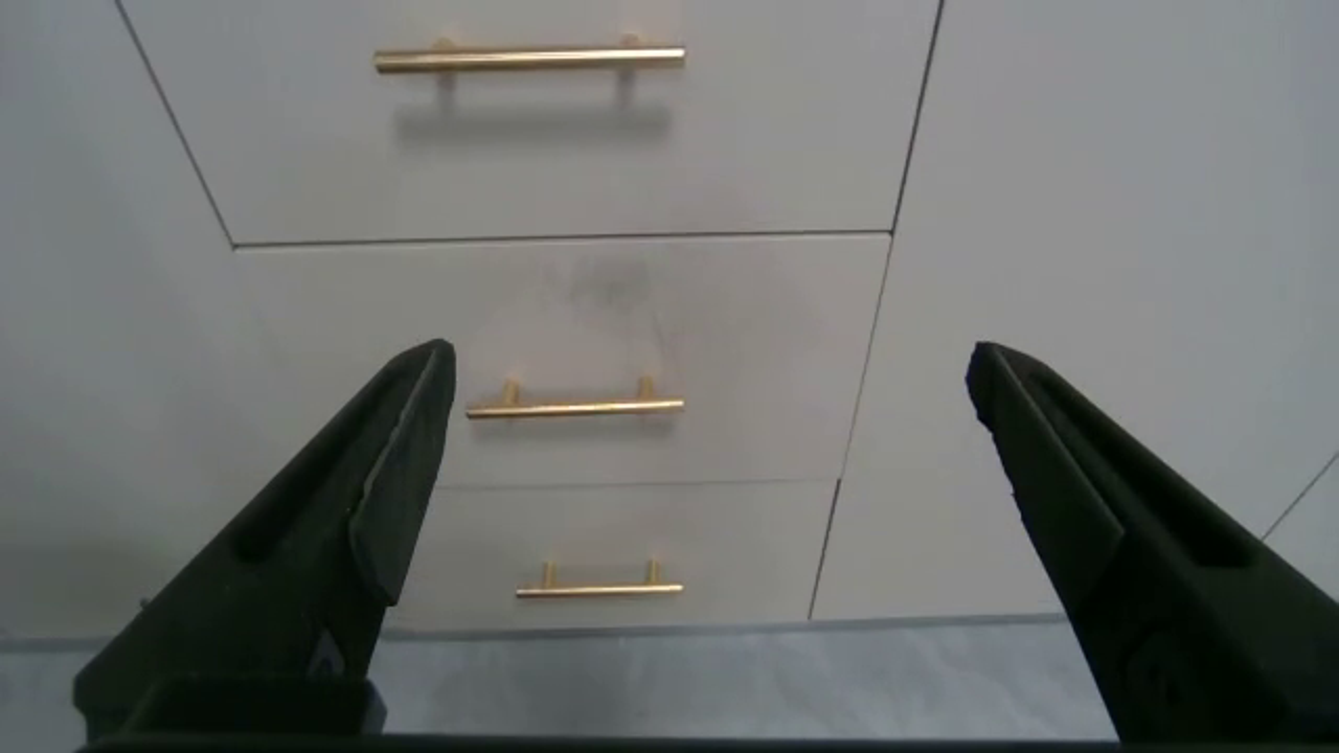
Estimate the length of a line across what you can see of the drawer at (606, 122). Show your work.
Actual span ~ 37.5 cm
Endpoints: (178, 122), (911, 122)
Apparent span = 911 - 178 = 733 px
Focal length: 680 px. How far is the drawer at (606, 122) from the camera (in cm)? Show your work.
Depth = focal length * actual span / apparent span = 680 * 37.5 / 733 = 34.8 cm
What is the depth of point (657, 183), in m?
0.374
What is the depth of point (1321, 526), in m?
0.638
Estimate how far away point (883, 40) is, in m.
0.326
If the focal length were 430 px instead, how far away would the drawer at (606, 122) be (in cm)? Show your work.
Depth = focal length * actual span / apparent span = 430 * 37.5 / 733 = 22.0 cm
